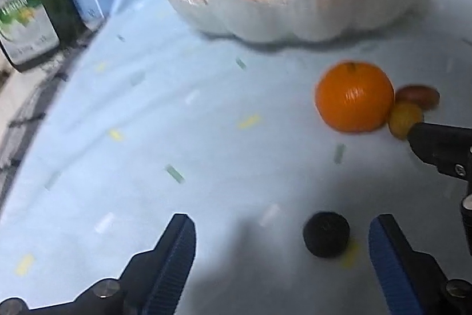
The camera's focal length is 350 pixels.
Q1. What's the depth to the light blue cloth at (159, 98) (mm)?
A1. 257 millimeters

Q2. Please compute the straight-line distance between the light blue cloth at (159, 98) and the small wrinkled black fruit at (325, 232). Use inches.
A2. 6.6 inches

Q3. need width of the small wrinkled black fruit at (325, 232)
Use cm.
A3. 2.2 centimeters

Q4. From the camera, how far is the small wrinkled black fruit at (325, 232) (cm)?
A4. 15.3 centimeters

